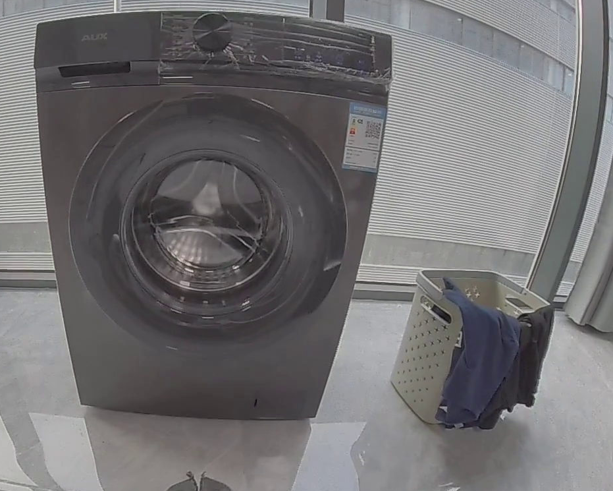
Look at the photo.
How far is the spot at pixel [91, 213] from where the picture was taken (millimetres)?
about 491 millimetres
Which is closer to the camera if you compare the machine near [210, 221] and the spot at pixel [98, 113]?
the spot at pixel [98, 113]
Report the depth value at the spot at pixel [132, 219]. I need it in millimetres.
about 546 millimetres
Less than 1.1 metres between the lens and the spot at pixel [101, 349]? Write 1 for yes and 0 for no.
1
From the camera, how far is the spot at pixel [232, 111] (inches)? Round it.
about 21 inches
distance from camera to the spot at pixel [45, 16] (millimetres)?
about 909 millimetres
